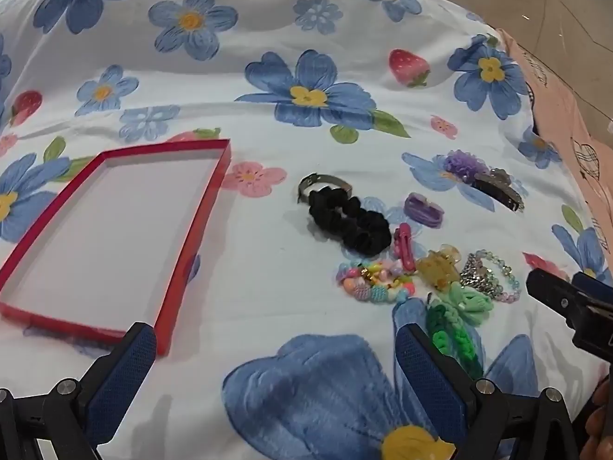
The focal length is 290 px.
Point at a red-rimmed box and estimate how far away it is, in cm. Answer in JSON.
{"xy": [92, 268], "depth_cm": 23.4}
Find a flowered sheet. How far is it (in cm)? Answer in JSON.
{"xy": [278, 423], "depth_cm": 14.1}
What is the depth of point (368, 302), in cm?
21.2
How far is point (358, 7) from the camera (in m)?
0.47
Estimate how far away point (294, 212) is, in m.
0.30
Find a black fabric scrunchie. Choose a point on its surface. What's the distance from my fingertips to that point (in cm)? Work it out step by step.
Where the fingertips would meet: at (275, 318), depth ≈ 13.1 cm
Black fabric scrunchie: at (363, 230), depth ≈ 25.3 cm
Ahead = object depth - fingertip depth = 25.3 - 13.1 = 12.2 cm
Right of the fingertips ≈ 7.9 cm
Down from the fingertips ≈ -4.7 cm
Total distance = √(ahead² + right² + down²) = √(12.2² + 7.9² + (-4.7)²) = 15.3 cm
